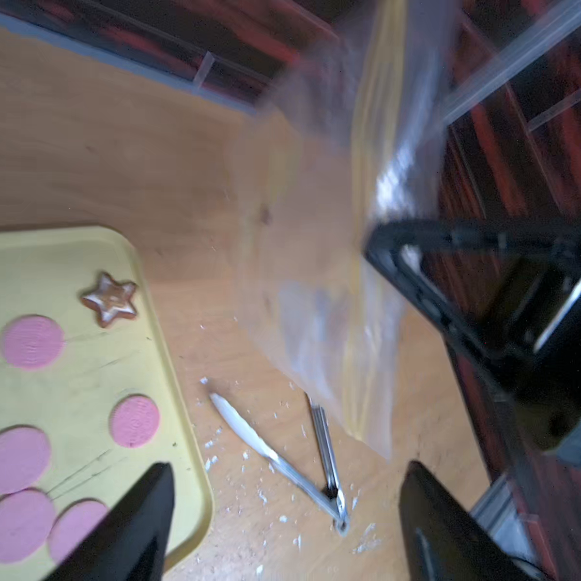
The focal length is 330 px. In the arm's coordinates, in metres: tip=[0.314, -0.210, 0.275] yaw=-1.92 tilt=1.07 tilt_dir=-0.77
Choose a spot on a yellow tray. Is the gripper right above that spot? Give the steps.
Yellow tray: pixel (15, 273)
Going straight down, the gripper lands at: (99, 469)
Error right in the image ≈ -0.101 m
Error up in the image ≈ 0.145 m
Image right, in the arm's axes = (cos(yaw), sin(yaw)) = (cos(-1.92), sin(-1.92)) = (-0.342, -0.940)
Image up, in the arm's axes = (-sin(yaw), cos(yaw)) = (0.940, -0.342)
Move = error right × image right + error up × image up = -0.101 × (-0.342, -0.940) + 0.145 × (0.940, -0.342) = (0.171, 0.045) m
Goal = tip + move = (0.314, -0.210) + (0.171, 0.045) = (0.485, -0.165) m
Length of the move = √(0.171² + 0.045²) = 0.177 m
Lined up (within 0.02 m)? 0.177 ≥ 0.02, so no
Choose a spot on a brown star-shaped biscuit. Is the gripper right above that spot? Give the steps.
Brown star-shaped biscuit: pixel (109, 297)
Going straight down, the gripper lands at: (99, 469)
Error right in the image ≈ -0.024 m, ignoring height (the point only appears right of the landing spot because of the viewpoint)
Error up in the image ≈ 0.142 m
Image right, in the arm's axes = (cos(yaw), sin(yaw)) = (cos(-1.92), sin(-1.92)) = (-0.342, -0.940)
Image up, in the arm's axes = (-sin(yaw), cos(yaw)) = (0.940, -0.342)
Move = error right × image right + error up × image up = -0.024 × (-0.342, -0.940) + 0.142 × (0.940, -0.342) = (0.142, -0.026) m
Goal = tip + move = (0.314, -0.210) + (0.142, -0.026) = (0.456, -0.236) m
Length of the move = √(0.142² + (-0.026)²) = 0.144 m
Lined up (within 0.02 m)? 0.144 ≥ 0.02, so no
